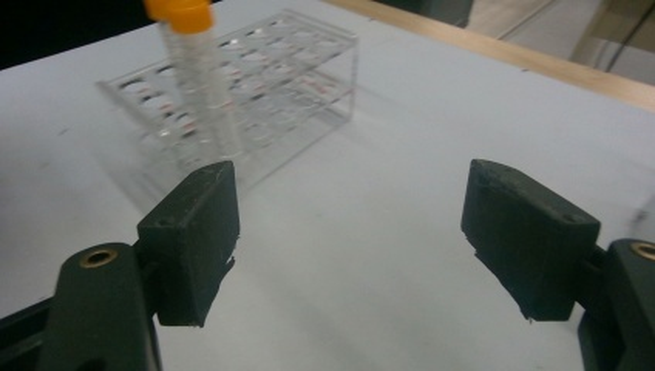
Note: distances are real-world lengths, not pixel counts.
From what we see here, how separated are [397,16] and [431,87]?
0.752 feet

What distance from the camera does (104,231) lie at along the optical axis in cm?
21.3

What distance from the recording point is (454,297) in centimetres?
18.4

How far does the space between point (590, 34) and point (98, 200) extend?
1.584 meters

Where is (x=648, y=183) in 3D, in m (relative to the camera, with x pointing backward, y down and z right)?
(-0.241, -0.002, 0.232)

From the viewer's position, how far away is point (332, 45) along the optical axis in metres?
0.237

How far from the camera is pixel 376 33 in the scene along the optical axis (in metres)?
0.410

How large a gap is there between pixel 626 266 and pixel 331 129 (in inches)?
9.26

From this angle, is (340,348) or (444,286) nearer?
(340,348)

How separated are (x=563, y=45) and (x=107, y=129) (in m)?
2.376

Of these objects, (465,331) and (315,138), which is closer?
(465,331)

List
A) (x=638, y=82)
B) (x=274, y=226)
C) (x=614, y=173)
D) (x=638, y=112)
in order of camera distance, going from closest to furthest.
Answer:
(x=274, y=226) < (x=614, y=173) < (x=638, y=112) < (x=638, y=82)

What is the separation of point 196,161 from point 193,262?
13.2 cm

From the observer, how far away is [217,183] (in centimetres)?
8.8

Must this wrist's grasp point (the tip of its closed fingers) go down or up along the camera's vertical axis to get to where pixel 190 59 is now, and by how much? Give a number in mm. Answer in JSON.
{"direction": "up", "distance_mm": 70}

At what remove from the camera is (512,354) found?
16.4cm

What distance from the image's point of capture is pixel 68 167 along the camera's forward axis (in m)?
0.252

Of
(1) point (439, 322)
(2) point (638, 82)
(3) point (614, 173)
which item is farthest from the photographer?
(2) point (638, 82)

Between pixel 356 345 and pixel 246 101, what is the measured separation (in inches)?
5.74

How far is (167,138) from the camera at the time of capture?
17.0 centimetres

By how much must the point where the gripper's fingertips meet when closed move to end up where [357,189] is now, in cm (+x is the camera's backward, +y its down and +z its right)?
(-12.5, -0.4, 1.3)

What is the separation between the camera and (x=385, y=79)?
1.108ft

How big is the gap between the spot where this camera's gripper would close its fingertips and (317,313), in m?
0.091

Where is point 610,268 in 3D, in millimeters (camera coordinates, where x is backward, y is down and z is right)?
(-65, 16, 55)

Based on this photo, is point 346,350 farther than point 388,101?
No

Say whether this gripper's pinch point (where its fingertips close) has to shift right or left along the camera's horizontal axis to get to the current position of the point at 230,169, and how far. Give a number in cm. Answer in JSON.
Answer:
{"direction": "left", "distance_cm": 3.7}

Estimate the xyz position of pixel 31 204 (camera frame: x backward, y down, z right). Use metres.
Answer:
(-0.228, 0.013, -0.202)
